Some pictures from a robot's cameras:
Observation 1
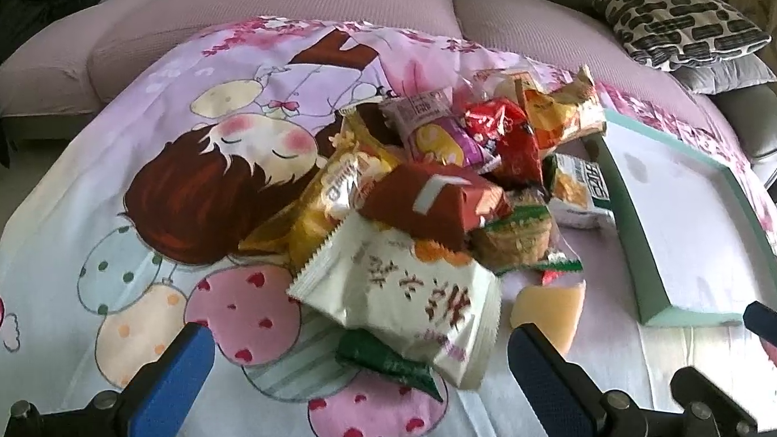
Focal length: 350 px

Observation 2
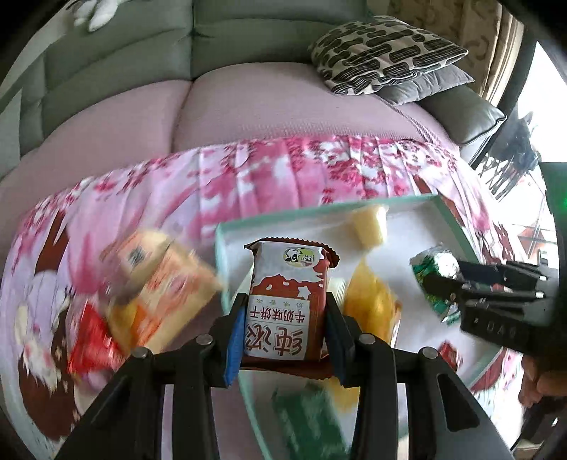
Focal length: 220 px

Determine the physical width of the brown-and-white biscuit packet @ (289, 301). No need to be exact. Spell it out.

Four centimetres

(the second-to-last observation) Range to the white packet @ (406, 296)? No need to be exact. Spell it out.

Fourteen centimetres

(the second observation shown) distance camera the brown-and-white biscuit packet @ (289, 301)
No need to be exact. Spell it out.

Ten centimetres

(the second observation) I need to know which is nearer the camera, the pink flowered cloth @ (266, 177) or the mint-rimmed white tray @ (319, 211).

The mint-rimmed white tray

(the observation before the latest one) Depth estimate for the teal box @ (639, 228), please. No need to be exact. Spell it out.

Nineteen centimetres

